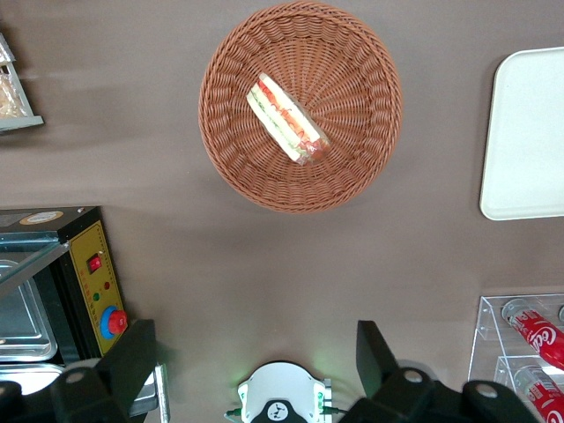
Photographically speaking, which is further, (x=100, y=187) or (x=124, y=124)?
(x=100, y=187)

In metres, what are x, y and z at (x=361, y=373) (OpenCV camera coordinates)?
(0.031, 0.063, 0.136)

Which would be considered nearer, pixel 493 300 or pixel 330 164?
pixel 330 164

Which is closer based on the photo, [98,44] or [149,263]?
[98,44]

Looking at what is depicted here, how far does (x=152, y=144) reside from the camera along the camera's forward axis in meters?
0.569

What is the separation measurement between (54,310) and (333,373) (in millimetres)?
538

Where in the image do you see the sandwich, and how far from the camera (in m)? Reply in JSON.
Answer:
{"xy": [287, 119], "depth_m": 0.452}

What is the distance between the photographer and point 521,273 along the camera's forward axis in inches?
24.72

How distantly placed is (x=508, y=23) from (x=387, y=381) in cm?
58.3

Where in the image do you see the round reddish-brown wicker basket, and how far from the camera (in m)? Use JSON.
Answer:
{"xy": [352, 167], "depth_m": 0.544}

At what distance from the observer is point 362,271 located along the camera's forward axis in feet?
2.096

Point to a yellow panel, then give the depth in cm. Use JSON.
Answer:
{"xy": [84, 274], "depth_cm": 55.1}

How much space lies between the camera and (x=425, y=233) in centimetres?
60.7

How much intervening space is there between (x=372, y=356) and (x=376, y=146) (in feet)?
1.440

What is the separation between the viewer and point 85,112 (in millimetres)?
554

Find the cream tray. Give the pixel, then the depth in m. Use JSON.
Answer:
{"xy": [529, 132], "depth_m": 0.539}

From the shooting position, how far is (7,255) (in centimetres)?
50.8

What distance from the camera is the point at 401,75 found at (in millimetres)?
517

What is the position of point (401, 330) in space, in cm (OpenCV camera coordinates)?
(23.5, 23.0, 68.3)

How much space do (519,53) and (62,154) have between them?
2.427 ft

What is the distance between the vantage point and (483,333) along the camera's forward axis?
67.3cm
